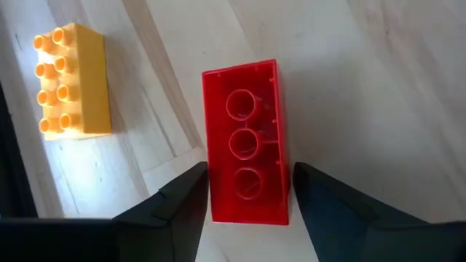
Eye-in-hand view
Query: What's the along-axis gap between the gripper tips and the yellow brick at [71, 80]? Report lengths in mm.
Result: about 35 mm
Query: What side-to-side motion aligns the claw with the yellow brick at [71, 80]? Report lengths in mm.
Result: left: 101 mm
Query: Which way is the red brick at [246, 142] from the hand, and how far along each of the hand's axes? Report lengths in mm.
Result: left: 6 mm, then up: 21 mm, then back: 12 mm
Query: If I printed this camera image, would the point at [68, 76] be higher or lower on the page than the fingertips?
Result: higher
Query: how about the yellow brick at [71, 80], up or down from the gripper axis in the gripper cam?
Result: up
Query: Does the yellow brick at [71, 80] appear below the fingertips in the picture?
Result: no
